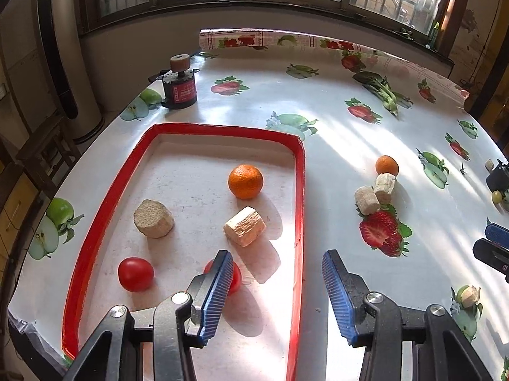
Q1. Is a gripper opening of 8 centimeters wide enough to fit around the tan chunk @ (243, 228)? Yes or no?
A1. Yes

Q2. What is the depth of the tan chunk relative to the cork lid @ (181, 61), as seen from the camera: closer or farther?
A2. Closer

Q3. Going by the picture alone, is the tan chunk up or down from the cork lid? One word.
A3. Down

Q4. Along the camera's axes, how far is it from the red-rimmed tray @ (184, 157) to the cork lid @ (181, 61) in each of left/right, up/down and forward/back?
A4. Left by 3.2 centimeters, up by 16.2 centimeters, forward by 1.1 centimeters

